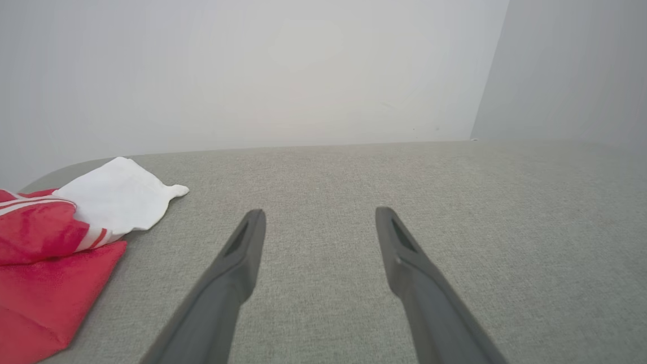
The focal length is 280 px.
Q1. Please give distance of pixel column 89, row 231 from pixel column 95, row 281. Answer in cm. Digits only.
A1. 4.1

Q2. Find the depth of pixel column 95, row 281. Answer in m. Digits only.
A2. 0.220

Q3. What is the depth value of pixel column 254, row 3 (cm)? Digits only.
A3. 50.5

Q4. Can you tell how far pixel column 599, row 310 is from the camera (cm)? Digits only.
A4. 21.6

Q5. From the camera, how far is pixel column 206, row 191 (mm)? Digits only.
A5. 345

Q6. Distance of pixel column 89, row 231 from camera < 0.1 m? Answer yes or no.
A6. no

